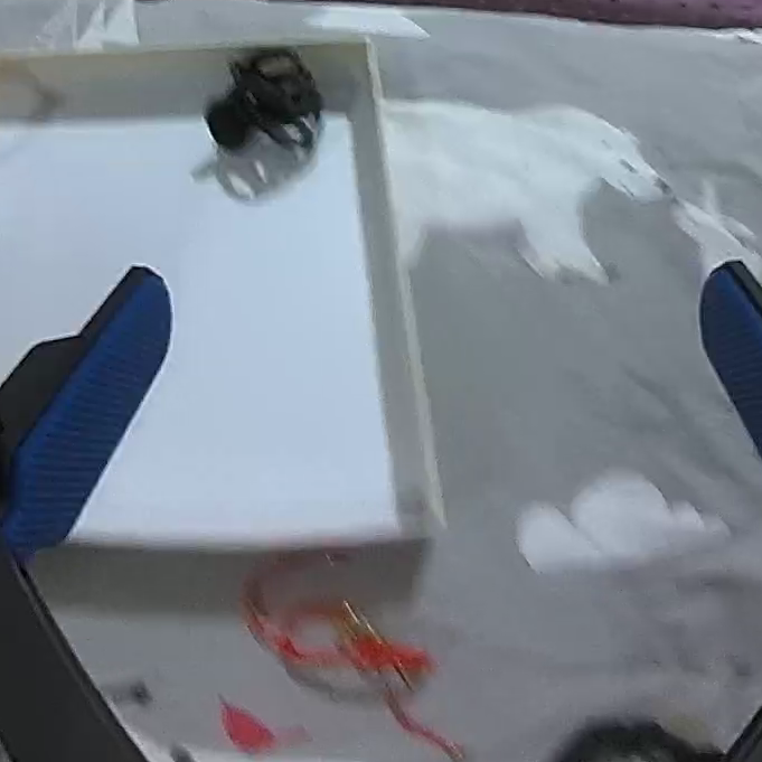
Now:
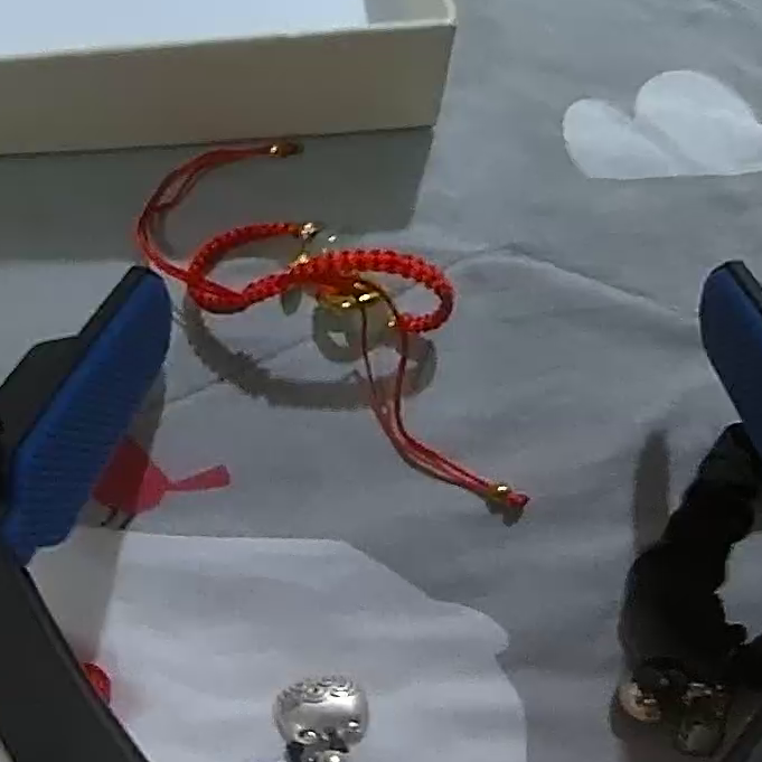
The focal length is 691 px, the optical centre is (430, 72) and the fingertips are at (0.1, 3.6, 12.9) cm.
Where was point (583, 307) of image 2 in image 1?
[517, 657]
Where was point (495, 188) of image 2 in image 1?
[471, 581]
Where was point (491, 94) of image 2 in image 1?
[477, 507]
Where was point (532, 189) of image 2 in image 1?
[495, 580]
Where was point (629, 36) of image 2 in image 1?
[585, 448]
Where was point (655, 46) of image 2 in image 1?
[607, 455]
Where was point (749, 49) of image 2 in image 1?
[679, 447]
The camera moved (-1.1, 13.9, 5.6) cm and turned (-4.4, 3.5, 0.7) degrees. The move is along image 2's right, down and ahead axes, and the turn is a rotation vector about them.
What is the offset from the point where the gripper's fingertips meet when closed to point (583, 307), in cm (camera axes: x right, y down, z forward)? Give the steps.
In image 1: (517, 657)
Lens distortion: too large to triangulate
Depth ~ 13.7 cm
Right of the camera ~ 3.2 cm
Down from the camera ~ 4.9 cm
Offset = (right, down, depth) - fingertips = (3.2, 4.9, 13.7) - (0.1, 3.6, 12.9) = (3.1, 1.3, 0.8) cm
Between the fingers? maybe
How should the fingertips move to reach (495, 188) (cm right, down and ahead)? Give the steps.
In image 1: (471, 581)
Lens distortion: too large to triangulate
Depth ~ 15.5 cm
Right of the camera = (x - centre x) * depth / focal length = (495 - 430) * 15.5 / 691 = 1.5 cm
Down from the camera = (y - centre y) * depth / focal length = (188 - 72) * 15.5 / 691 = 2.6 cm
Offset = (right, down, depth) - fingertips = (1.5, 2.6, 15.5) - (0.1, 3.6, 12.9) = (1.4, -1.0, 2.6) cm
Between the fingers? no
